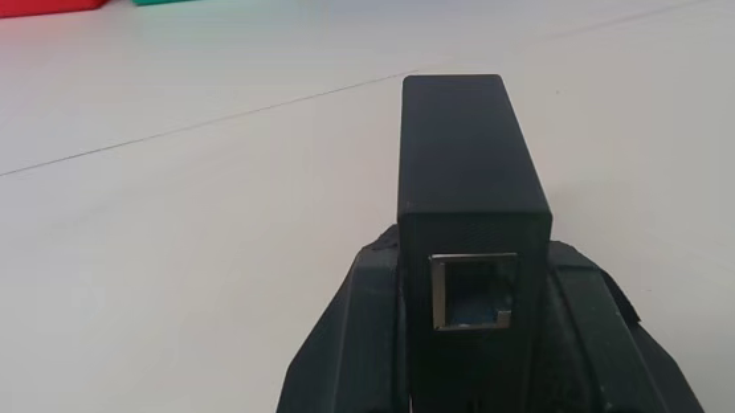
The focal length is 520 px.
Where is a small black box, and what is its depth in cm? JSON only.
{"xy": [473, 207], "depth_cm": 6.8}
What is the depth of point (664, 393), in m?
0.060
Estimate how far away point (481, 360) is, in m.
0.076
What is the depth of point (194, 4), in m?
0.319
